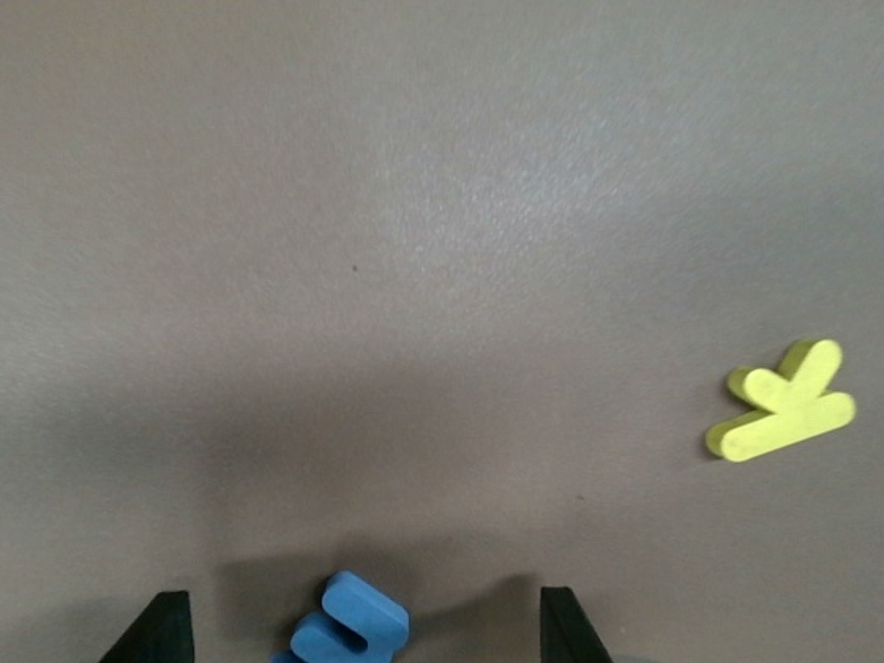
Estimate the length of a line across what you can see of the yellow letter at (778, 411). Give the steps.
True size ≈ 2.0 cm
Endpoints: (763, 368), (790, 446)
Size in pixels = √((790 − 763)² + (446 − 368)²) = 83 px
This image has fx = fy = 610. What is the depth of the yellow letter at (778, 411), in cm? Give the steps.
Distance = focal length × true size ÷ size in pixels = 610 × 2.0 ÷ 83 = 14.7 cm
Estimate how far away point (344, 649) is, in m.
0.152
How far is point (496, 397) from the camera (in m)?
0.153
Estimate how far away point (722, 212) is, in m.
0.149
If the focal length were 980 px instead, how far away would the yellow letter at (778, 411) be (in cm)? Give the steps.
Distance = focal length × true size ÷ size in pixels = 980 × 2.0 ÷ 83 = 23.6 cm
